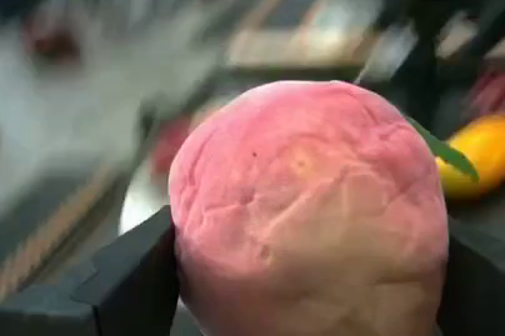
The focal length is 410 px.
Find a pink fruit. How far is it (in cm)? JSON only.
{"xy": [308, 210], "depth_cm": 7.9}
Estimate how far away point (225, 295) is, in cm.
8.3
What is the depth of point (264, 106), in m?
0.091
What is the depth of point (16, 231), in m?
1.944
